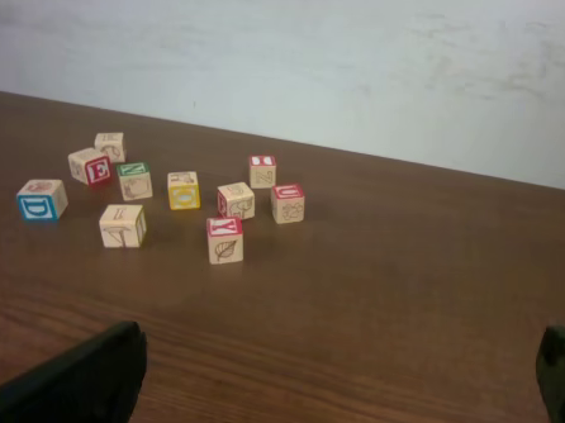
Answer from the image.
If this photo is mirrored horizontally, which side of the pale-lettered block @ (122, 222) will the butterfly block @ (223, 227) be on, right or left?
Left
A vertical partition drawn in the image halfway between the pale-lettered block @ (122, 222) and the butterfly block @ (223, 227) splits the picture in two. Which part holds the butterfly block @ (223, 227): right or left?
Right
